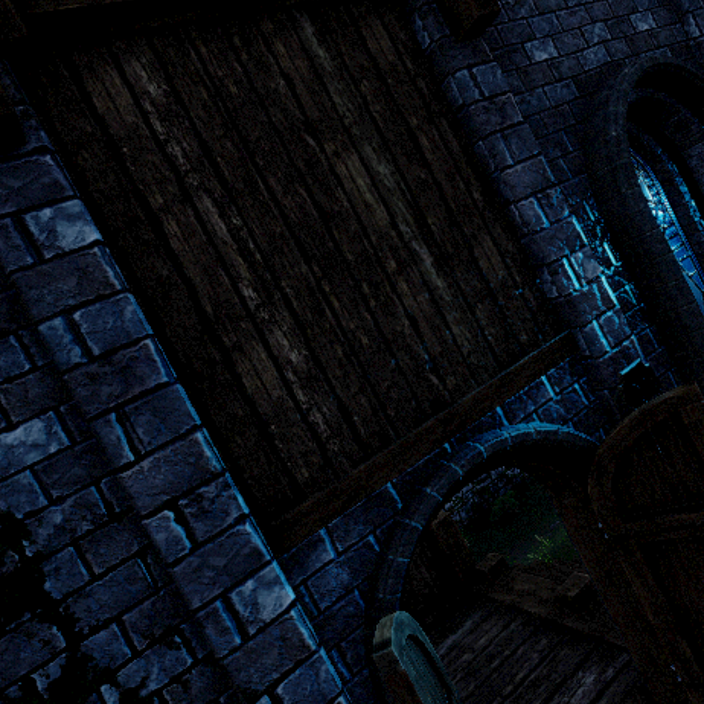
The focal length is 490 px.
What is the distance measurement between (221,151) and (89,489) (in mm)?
1911

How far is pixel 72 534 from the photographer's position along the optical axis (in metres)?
2.00

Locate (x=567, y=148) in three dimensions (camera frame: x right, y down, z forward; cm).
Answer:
(162, -152, 389)

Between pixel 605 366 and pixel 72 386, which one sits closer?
pixel 72 386

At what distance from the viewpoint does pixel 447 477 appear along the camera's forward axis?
9.19 ft

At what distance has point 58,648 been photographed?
1.89 metres

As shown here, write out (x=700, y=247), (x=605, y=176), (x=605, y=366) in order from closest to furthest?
(x=605, y=366) < (x=605, y=176) < (x=700, y=247)

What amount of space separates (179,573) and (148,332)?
111 centimetres

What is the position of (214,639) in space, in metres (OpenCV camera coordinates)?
(-0.62, 1.29, 2.08)

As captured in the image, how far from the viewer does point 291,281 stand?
2773mm

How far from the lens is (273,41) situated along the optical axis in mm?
3066

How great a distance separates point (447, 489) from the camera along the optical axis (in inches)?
110

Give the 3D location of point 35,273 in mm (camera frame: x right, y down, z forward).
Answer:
(-1403, -342, 2109)

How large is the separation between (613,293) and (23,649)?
13.5ft

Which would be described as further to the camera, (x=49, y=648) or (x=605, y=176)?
(x=605, y=176)

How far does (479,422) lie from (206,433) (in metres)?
1.73

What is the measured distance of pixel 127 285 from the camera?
2292mm

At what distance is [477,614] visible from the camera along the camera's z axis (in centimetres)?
617

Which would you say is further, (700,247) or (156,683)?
(700,247)

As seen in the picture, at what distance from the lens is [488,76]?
11.8 ft

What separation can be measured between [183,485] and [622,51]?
4943 mm

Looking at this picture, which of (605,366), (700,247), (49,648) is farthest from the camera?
(700,247)

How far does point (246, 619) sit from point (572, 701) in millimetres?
3865
